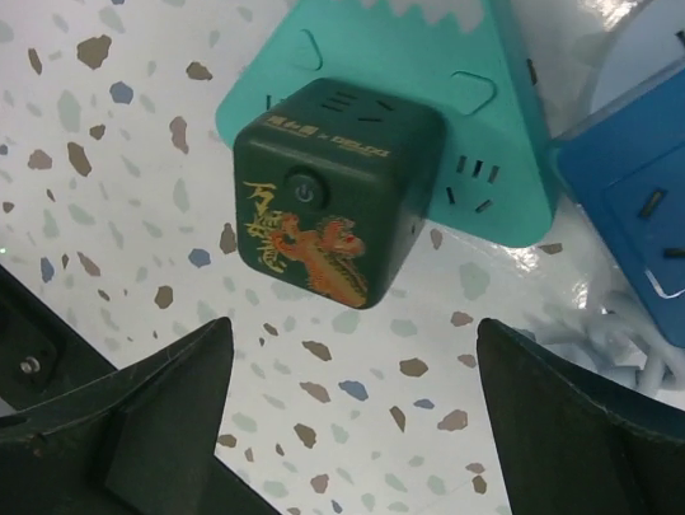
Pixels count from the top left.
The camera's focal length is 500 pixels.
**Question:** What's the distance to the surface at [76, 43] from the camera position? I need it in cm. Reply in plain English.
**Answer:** The surface at [76, 43] is at a depth of 28.0cm.

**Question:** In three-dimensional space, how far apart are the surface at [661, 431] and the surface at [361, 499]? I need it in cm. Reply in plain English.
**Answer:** A string stretched from the surface at [661, 431] to the surface at [361, 499] would measure 29.7cm.

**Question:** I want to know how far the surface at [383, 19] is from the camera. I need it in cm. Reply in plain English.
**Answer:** Looking through the camera, the surface at [383, 19] is about 17.3cm away.

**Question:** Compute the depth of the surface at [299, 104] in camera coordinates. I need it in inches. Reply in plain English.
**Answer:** Looking through the camera, the surface at [299, 104] is about 6.5in away.

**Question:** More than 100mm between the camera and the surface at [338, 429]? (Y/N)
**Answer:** Y

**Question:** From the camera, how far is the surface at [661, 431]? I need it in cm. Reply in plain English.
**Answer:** Seen from the camera, the surface at [661, 431] lies at a depth of 6.7cm.

